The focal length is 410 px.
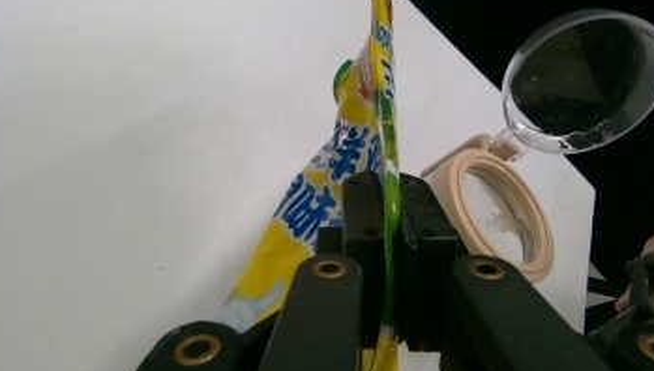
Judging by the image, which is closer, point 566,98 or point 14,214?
point 14,214

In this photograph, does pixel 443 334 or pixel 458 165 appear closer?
pixel 443 334

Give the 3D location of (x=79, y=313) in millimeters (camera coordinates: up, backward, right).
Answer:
(-56, -177, -107)

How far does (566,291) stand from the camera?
0.372 meters

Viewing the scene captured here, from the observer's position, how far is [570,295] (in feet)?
1.216

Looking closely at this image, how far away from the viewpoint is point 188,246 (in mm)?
215

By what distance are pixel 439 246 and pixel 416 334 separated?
2.0cm

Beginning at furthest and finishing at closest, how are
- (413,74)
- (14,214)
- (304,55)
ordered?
(413,74), (304,55), (14,214)

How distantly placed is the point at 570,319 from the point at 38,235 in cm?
40.1

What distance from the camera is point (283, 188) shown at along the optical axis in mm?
265

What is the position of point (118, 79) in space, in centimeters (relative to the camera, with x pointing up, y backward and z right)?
(6.2, -24.5, -12.2)

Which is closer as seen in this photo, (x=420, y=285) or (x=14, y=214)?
(x=420, y=285)

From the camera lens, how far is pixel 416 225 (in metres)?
0.082

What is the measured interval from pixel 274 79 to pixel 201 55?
0.054m

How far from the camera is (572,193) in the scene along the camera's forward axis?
46.9 cm

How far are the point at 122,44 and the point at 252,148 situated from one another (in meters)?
0.101

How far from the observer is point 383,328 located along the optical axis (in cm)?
8.4

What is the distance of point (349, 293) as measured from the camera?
0.220 feet

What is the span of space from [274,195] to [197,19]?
14.6cm

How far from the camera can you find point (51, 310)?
0.172m

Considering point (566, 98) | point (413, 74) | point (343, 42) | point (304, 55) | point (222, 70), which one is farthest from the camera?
point (413, 74)

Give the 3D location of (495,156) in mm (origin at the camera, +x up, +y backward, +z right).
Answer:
(17, -239, 100)

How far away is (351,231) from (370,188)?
0.023m
